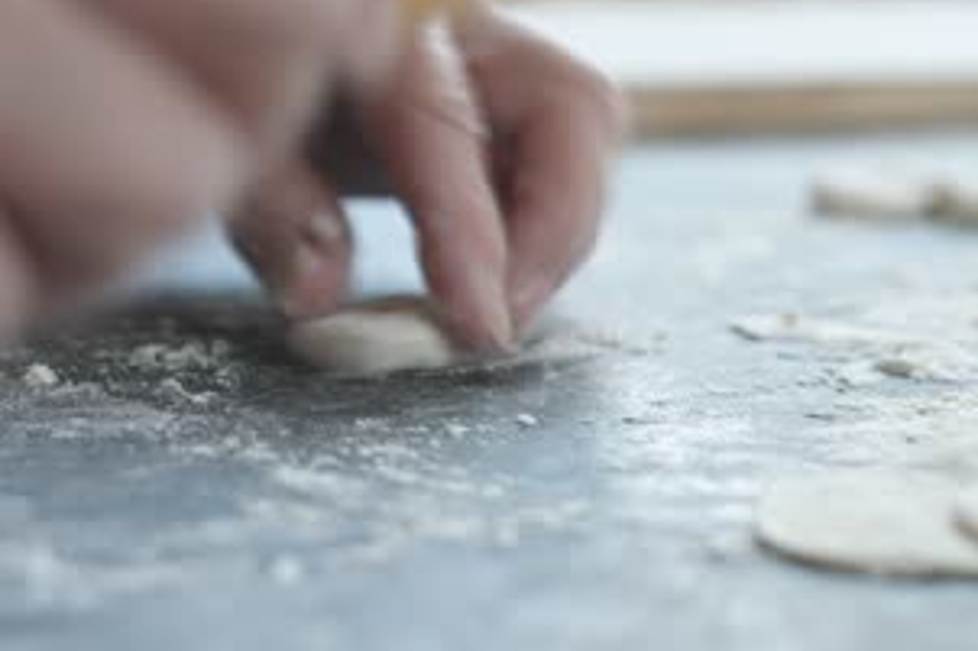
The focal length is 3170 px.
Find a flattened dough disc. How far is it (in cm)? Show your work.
Pixel: (374, 341)
Endpoints: (286, 341), (445, 338)
Size in pixels = sqrt((445 - 286)^2 + (341 - 338)^2) = 159 px
Real size ≈ 4.0 cm
Depth = focal length * real size / size in pixels = 3170 * 4.0 / 159 = 79.7 cm
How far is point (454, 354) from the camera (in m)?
0.805
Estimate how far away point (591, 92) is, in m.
0.861
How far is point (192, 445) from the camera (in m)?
0.729
